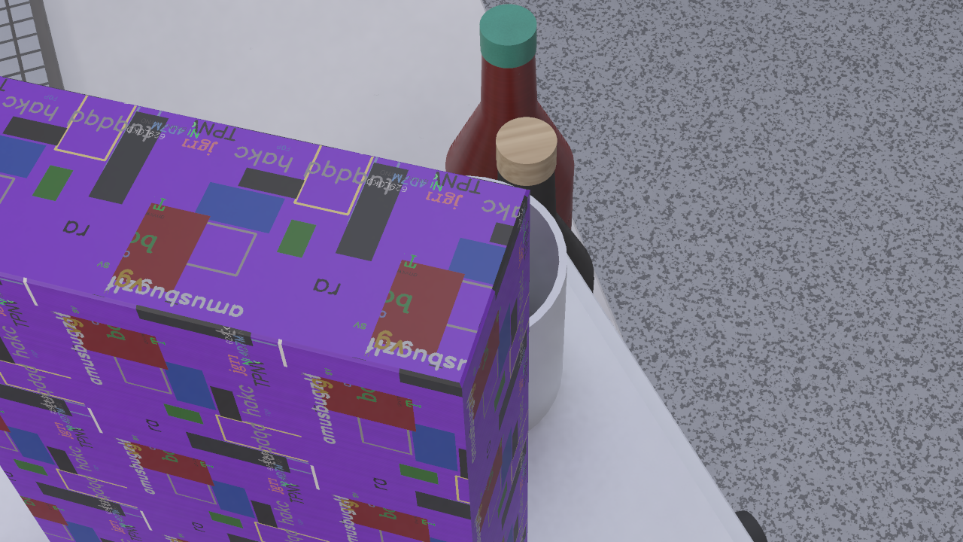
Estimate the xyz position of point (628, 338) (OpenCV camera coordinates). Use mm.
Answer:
(184, 84, 1779)

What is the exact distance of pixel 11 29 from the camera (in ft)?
3.767

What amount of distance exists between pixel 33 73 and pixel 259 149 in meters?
0.816

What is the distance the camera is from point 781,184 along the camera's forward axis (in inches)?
75.30

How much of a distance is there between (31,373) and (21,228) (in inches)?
2.08

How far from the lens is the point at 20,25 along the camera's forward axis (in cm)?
114.6

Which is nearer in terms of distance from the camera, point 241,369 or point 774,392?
point 241,369

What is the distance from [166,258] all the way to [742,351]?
4.844 ft

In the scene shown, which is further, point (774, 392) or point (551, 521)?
point (774, 392)

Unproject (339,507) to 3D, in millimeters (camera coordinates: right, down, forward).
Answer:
(-40, 67, 402)

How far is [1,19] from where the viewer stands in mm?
1151

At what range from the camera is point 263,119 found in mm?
1106

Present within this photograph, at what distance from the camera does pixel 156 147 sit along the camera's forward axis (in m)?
0.367

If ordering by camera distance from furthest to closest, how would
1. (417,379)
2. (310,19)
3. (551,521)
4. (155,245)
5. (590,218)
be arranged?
(590,218) → (310,19) → (551,521) → (155,245) → (417,379)

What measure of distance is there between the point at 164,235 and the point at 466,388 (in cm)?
8.5

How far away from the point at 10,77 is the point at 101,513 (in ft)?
2.409

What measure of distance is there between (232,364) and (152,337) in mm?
21

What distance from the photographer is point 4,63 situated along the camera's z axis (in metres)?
1.123

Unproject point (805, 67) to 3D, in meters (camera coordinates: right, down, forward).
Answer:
(0.464, -0.292, 2.032)

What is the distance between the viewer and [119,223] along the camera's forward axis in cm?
35.3

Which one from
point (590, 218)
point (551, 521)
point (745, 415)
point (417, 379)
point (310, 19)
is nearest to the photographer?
point (417, 379)

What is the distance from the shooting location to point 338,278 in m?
0.342
